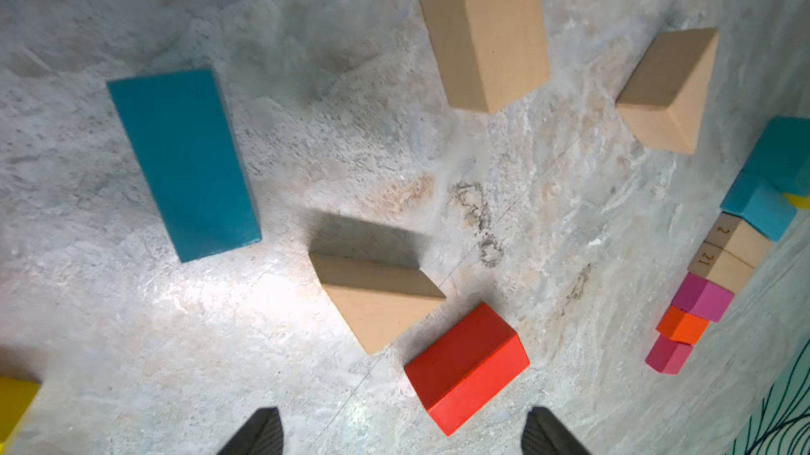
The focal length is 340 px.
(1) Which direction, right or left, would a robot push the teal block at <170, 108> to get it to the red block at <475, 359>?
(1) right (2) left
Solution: 1
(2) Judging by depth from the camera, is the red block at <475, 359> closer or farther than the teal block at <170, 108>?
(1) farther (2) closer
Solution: 1
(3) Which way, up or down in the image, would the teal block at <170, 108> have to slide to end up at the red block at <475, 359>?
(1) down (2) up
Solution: 1
